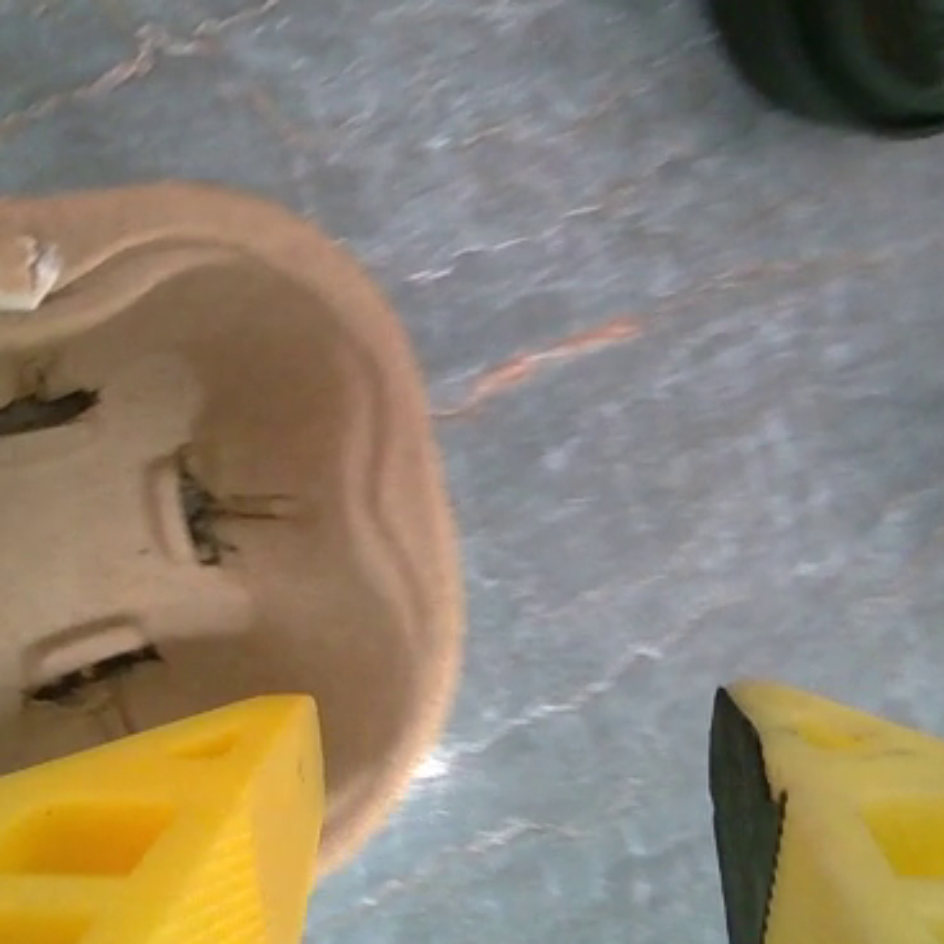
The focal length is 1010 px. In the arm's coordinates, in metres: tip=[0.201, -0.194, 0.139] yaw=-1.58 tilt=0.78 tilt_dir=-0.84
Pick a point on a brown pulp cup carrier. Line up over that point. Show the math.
Brown pulp cup carrier: pixel (3, 541)
Going straight down, the gripper lands at: (183, 592)
Error right in the image ≈ -0.028 m
Error up in the image ≈ 0.011 m
Image right, in the arm's axes = (cos(yaw), sin(yaw)) = (cos(-1.58), sin(-1.58)) = (-0.009, -1.000)
Image up, in the arm's axes = (-sin(yaw), cos(yaw)) = (1.000, -0.009)
Move = error right × image right + error up × image up = -0.028 × (-0.009, -1.000) + 0.011 × (1.000, -0.009) = (0.011, 0.028) m
New position = tip + move = (0.201, -0.194) + (0.011, 0.028) = (0.212, -0.166) m
Length of the move = √(0.011² + 0.028²) = 0.030 m
Lined up before the move (within 0.02 m)? 0.030 ≥ 0.02, so no
